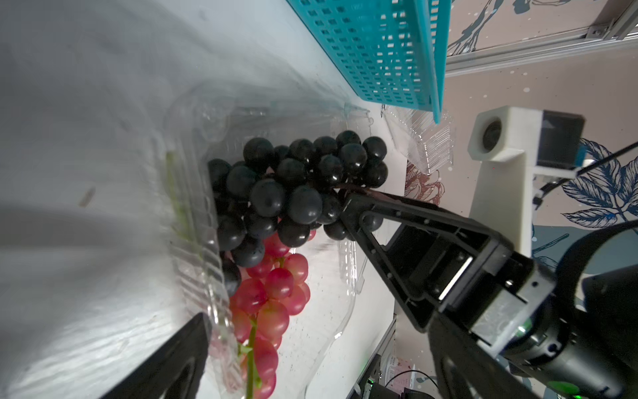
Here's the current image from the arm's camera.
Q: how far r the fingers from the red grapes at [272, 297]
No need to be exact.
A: 0.06 m.
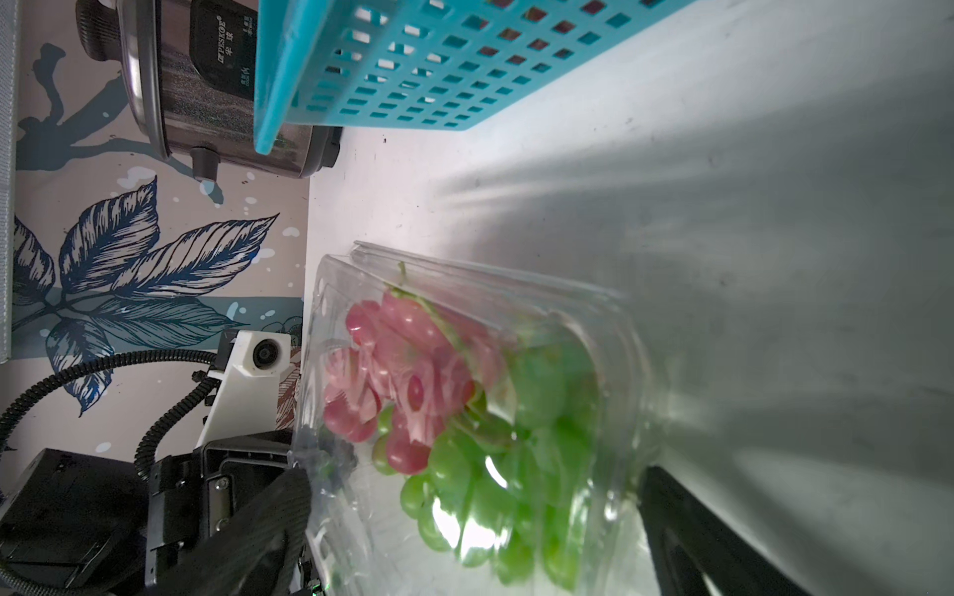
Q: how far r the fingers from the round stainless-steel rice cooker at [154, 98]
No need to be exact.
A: 0.42 m.
